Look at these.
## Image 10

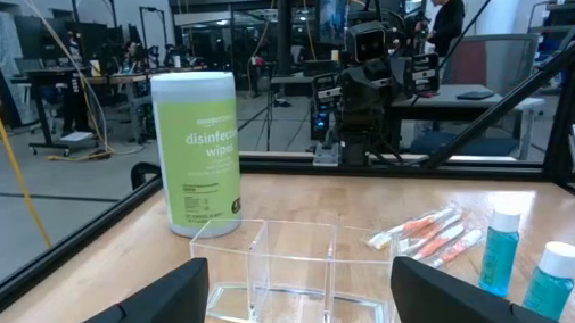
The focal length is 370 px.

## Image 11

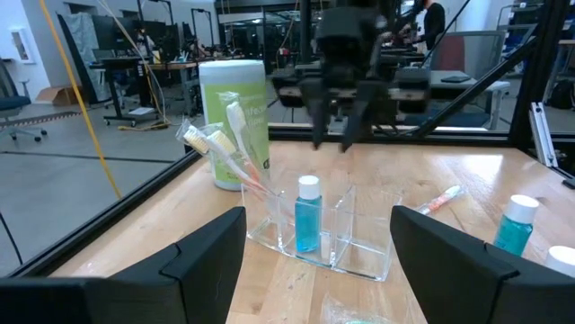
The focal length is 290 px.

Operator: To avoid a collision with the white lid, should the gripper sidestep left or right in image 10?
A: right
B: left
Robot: B
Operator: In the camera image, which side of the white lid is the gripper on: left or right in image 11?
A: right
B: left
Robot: B
